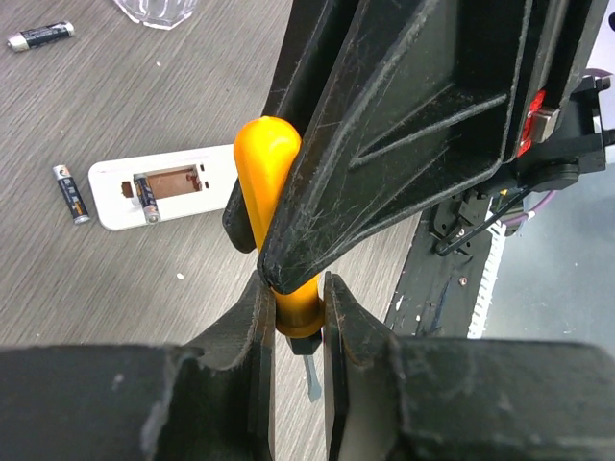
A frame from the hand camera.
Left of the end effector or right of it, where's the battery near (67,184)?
left
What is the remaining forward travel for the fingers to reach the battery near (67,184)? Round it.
approx. 4 inches
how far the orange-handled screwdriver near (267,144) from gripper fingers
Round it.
approx. 3 inches
